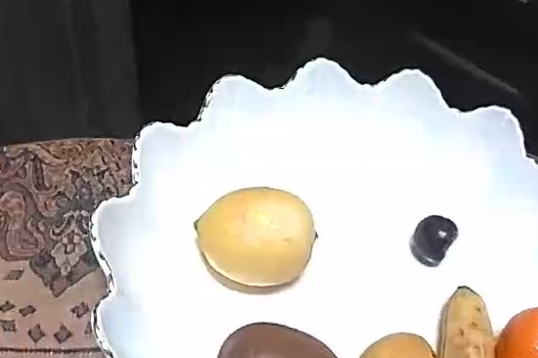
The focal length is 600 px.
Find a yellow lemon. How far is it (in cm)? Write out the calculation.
Position in the image: (254, 236)
Edge pixels: (198, 246), (315, 231)
Apparent size = √((315 − 198)² + (246 − 231)²) = 118 px
Physical size ≈ 6.3 cm
Distance from the camera = focal length × physical size / apparent size = 600 × 6.3 / 118 = 32.0 cm
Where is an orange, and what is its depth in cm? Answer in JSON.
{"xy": [533, 352], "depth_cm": 25.6}
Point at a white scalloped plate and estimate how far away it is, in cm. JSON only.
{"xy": [387, 143], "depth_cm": 36.8}
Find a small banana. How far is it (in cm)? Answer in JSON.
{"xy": [470, 344], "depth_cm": 27.7}
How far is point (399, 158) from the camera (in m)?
0.366
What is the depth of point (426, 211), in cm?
35.8
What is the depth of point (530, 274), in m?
0.311
